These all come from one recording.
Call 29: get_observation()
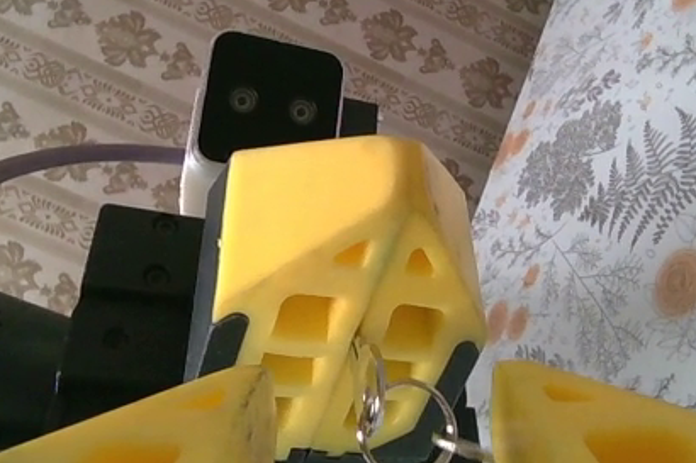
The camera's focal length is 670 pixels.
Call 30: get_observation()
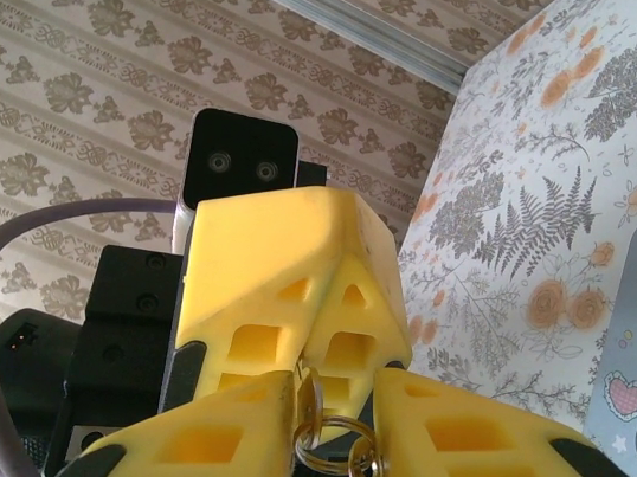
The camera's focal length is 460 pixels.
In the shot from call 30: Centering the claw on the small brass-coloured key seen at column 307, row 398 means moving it 0.6 cm left and 0.2 cm down.
